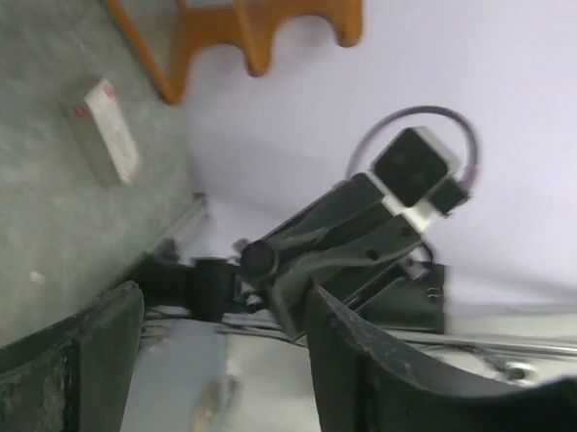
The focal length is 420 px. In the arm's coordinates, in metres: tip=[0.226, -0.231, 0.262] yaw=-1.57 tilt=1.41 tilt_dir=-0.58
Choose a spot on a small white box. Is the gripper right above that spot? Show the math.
Small white box: at (105, 132)
Going straight down, the gripper lands: left of the picture
Offset right in the picture ≈ 0.250 m
Offset up in the picture ≈ 0.158 m
Picture right, in the arm's axes = (cos(yaw), sin(yaw)) = (cos(-1.57), sin(-1.57)) = (0.001, -1.000)
Picture up, in the arm's axes = (-sin(yaw), cos(yaw)) = (1.000, 0.001)
Move = offset right × picture right + offset up × picture up = 0.250 × (0.001, -1.000) + 0.158 × (1.000, 0.001) = (0.158, -0.250) m
New position = tip + move = (0.226, -0.231) + (0.158, -0.250) = (0.384, -0.481) m
Distance to move = √(0.158² + (-0.250)²) = 0.296 m
Lined up (within 0.02 m)? 0.296 ≥ 0.02, so no
